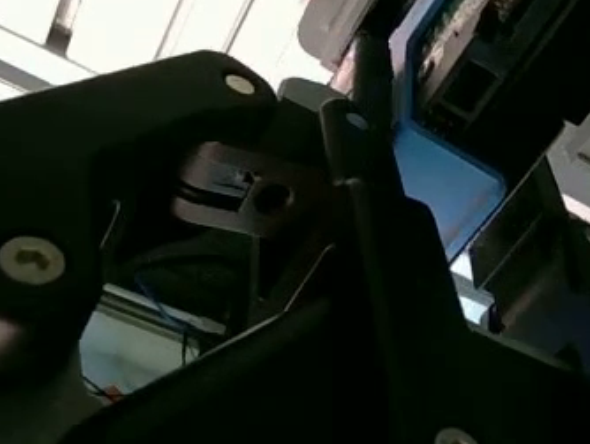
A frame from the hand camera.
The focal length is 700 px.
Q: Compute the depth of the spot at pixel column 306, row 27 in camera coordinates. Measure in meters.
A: Around 0.258 meters.
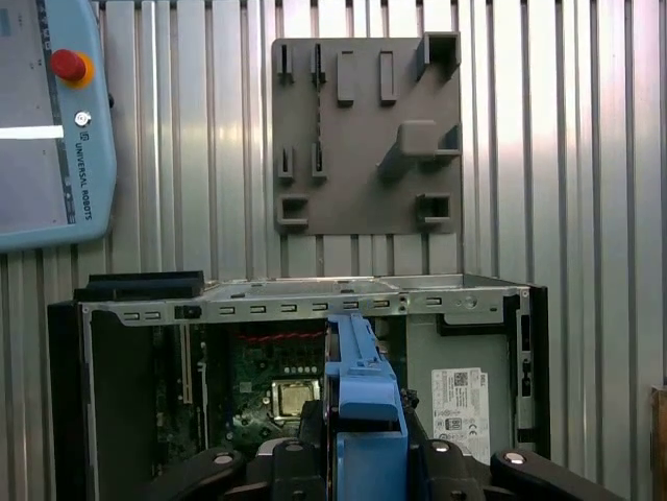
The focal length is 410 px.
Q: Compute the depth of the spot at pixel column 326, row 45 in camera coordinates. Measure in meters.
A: Around 0.451 meters.
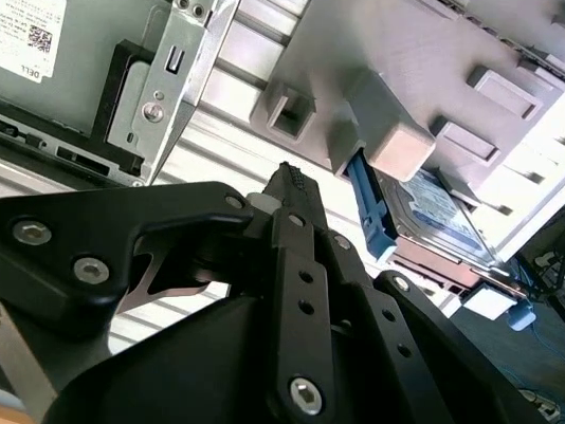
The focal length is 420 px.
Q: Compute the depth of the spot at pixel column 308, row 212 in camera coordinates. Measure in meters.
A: Around 0.135 meters.
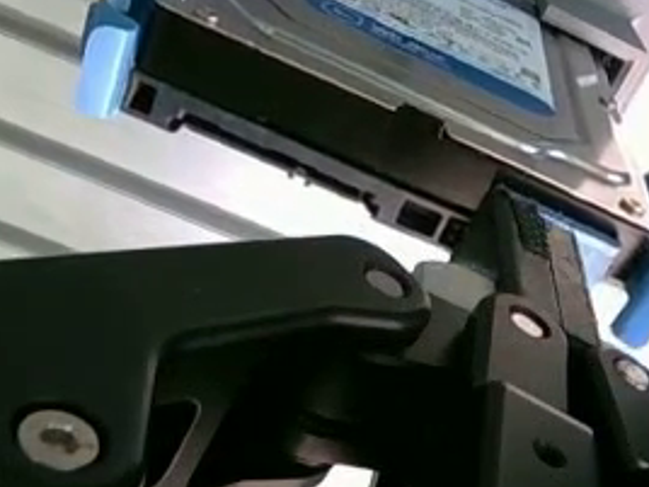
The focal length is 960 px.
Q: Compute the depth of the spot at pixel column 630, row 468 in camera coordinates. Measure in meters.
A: Around 0.098 meters.
